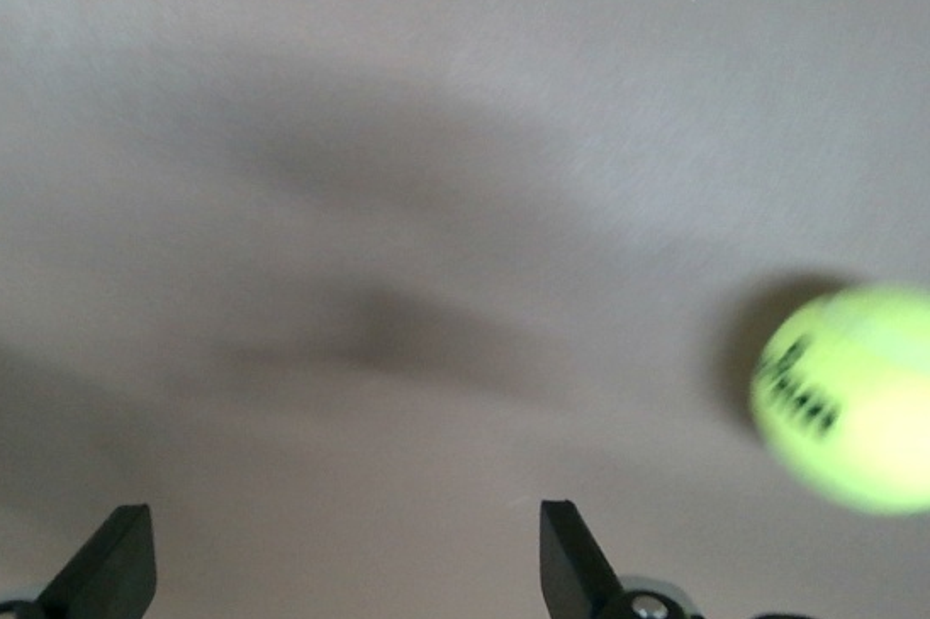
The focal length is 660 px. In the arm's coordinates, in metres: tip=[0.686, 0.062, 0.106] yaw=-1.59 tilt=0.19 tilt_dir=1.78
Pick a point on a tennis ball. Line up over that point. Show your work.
Tennis ball: at (840, 377)
Going straight down, the gripper lands at: (411, 382)
Gap right in the image ≈ 0.135 m
Gap up in the image ≈ 0.024 m
Image right, in the arm's axes = (cos(yaw), sin(yaw)) = (cos(-1.59), sin(-1.59)) = (-0.019, -1.000)
Image up, in the arm's axes = (-sin(yaw), cos(yaw)) = (1.000, -0.019)
Move = gap right × image right + gap up × image up = 0.135 × (-0.019, -1.000) + 0.024 × (1.000, -0.019) = (0.021, -0.135) m
Target = tip + move = (0.686, 0.062) + (0.021, -0.135) = (0.707, -0.073) m
Length of the move = √(0.021² + (-0.135)²) = 0.137 m
Lined up to begin with (within 0.02 m)? 0.137 ≥ 0.02, so no
